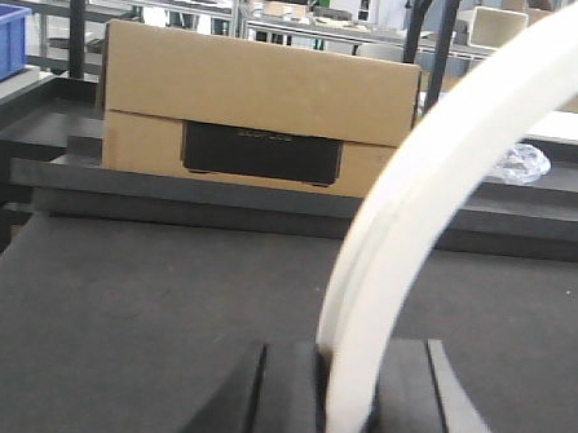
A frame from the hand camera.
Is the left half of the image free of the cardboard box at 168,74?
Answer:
No
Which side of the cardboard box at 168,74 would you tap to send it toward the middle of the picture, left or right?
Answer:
Left
